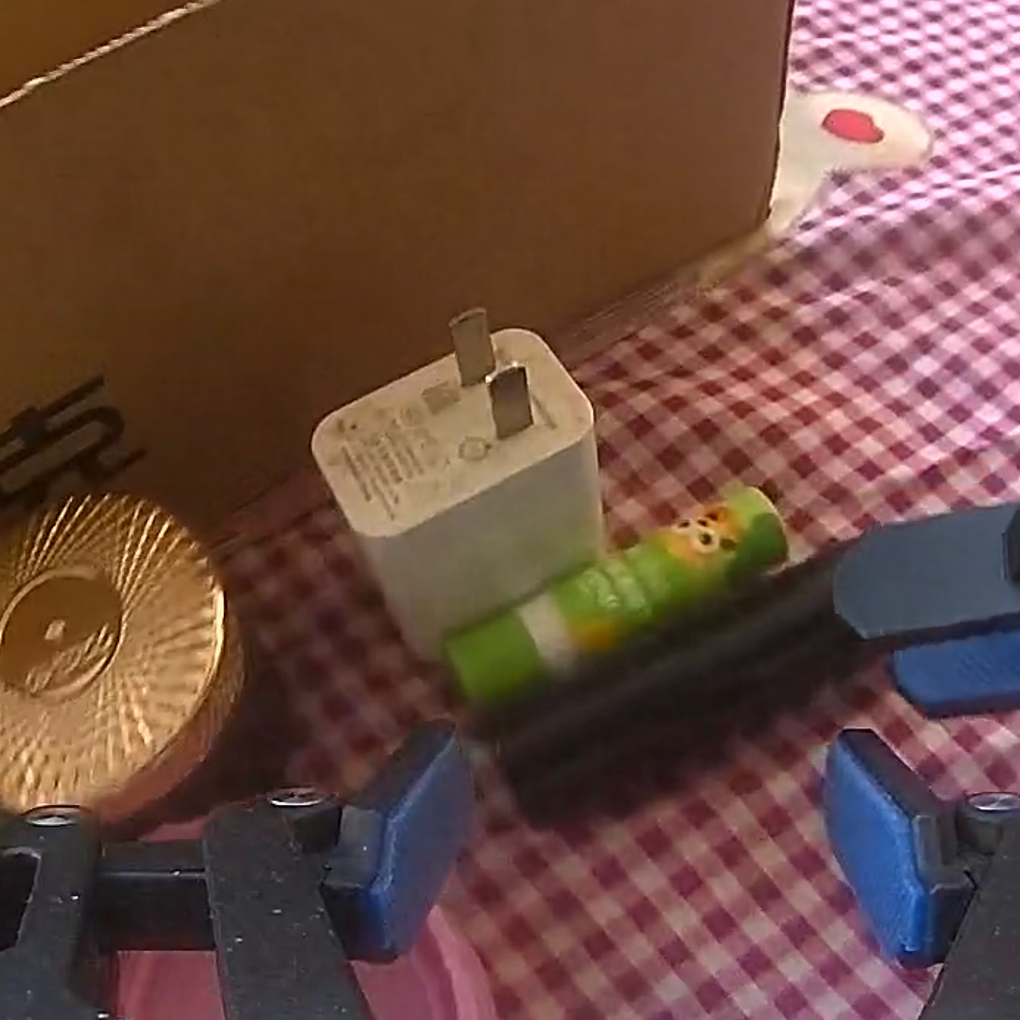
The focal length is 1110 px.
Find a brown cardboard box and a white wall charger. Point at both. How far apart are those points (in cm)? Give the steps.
Brown cardboard box: at (117, 114), depth: about 13.5 cm
White wall charger: at (461, 473), depth: about 16.2 cm
Offset across the image: about 6.8 cm
Depth offset = 16.2 - 13.5 = 2.7 cm
Total distance = sqrt(offset across the image^2 + depth offset^2) = sqrt(6.8^2 + 2.7^2) = 7.3 cm
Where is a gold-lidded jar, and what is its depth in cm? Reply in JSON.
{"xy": [84, 673], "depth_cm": 14.7}
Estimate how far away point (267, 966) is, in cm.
7.3
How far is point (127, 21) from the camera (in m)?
0.31
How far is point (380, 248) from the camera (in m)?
0.19
